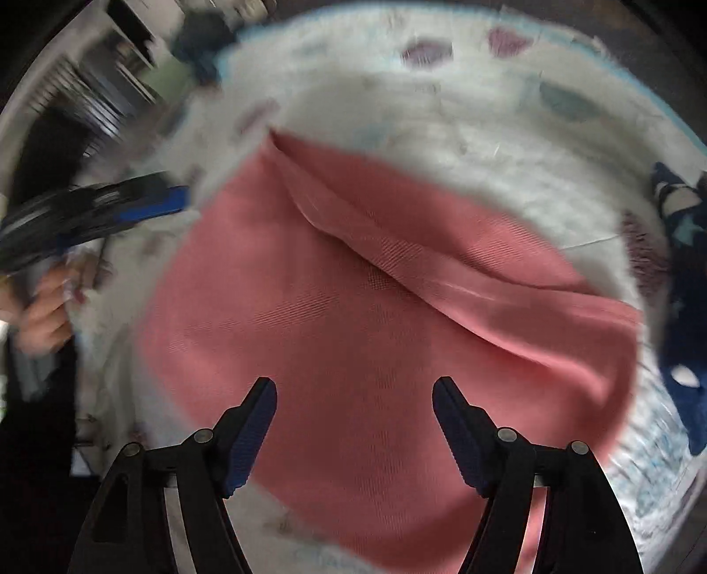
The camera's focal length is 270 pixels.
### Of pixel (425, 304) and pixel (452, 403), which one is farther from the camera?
pixel (425, 304)

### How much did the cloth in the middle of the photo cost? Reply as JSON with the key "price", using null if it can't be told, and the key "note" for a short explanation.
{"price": null, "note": "The photo does not show what the cloth cost."}

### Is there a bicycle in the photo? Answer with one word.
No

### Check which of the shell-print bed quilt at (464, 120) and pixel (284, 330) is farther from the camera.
shell-print bed quilt at (464, 120)

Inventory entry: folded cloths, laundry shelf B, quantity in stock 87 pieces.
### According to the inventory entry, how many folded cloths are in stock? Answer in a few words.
87 pieces

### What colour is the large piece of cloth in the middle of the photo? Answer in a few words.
Pinkish red

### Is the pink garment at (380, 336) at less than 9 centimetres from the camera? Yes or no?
No

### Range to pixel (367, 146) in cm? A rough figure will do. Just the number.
22

